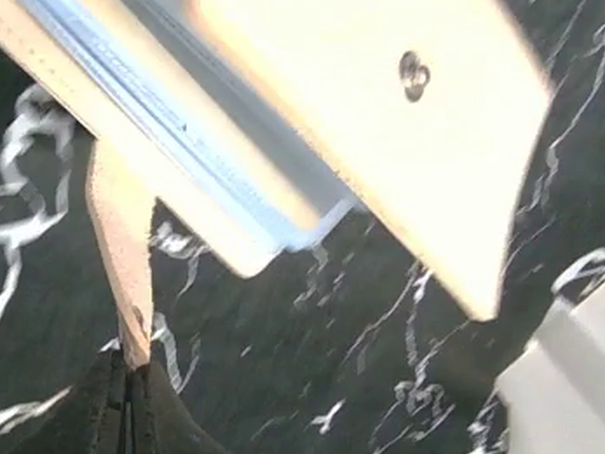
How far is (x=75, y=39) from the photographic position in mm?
141

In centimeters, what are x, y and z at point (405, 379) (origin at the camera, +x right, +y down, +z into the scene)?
(3.5, 5.5, 28.0)

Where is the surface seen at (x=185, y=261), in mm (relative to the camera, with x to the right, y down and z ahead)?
(-33, 10, 211)

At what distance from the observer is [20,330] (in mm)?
205

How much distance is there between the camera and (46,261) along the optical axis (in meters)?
0.194

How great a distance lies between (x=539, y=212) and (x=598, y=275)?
45 mm

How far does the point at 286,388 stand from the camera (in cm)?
26.1

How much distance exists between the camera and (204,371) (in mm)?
241

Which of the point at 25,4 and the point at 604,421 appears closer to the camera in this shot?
the point at 25,4

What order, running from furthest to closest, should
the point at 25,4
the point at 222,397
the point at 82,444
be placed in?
the point at 222,397, the point at 25,4, the point at 82,444

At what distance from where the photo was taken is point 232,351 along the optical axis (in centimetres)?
24.0

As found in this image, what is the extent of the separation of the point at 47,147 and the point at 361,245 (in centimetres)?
9.9

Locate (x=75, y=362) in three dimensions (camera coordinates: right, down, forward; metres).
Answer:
(-0.069, 0.041, 0.220)

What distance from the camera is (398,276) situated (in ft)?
0.805

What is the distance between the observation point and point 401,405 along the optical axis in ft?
0.948

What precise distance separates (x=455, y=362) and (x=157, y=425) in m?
0.197

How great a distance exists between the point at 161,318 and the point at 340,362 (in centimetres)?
7.0

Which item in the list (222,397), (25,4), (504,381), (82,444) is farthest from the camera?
(504,381)

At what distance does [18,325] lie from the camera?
204 mm

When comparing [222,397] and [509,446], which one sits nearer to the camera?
[222,397]

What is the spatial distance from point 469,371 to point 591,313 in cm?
4.4

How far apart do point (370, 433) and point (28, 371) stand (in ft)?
0.450
